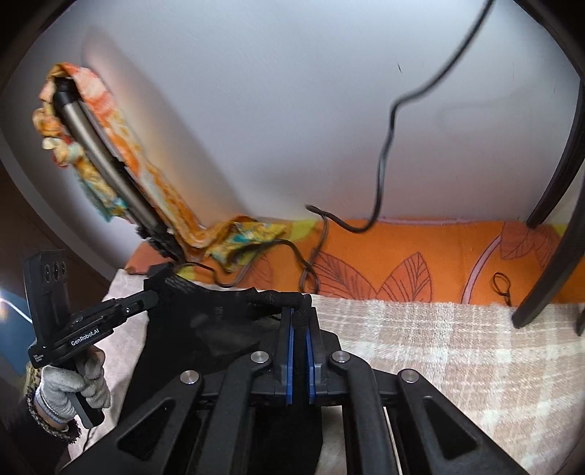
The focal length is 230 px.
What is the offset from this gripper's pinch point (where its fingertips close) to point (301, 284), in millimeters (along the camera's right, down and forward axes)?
(6, -9, 47)

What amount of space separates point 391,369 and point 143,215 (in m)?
0.271

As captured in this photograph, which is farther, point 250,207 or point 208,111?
point 250,207

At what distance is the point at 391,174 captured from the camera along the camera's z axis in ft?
0.451

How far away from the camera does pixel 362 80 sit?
0.093m

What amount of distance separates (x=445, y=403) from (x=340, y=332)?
0.306 feet

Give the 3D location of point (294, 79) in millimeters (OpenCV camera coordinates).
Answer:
(1, -102, 106)

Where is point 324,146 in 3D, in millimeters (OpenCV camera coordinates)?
(21, -70, 141)

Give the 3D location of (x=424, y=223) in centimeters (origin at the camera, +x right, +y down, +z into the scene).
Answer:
(10.6, -2.1, 15.9)

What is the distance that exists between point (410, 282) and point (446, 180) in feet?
0.247

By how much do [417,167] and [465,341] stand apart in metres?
0.112

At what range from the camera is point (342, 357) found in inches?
2.82

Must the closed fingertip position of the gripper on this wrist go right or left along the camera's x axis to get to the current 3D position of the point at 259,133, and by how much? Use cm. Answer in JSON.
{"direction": "left", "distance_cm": 2.6}

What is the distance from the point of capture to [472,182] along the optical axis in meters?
0.111

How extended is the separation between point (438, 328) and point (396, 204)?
95 millimetres

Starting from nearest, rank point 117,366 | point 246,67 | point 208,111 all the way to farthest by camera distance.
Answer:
point 246,67
point 208,111
point 117,366

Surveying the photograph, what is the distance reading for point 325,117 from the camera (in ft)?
0.402

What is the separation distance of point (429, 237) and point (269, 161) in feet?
0.456

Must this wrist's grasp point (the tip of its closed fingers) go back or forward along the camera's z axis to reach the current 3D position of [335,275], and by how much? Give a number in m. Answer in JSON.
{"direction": "forward", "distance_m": 0.039}

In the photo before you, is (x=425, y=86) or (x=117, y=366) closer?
(x=425, y=86)

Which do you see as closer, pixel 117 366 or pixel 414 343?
pixel 414 343

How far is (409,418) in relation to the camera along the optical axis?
43 millimetres

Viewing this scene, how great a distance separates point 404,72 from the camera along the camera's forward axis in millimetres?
79

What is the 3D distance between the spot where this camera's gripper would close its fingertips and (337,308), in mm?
34

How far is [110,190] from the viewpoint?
180 mm

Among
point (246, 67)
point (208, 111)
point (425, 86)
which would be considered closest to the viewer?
point (425, 86)

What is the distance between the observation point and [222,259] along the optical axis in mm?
223
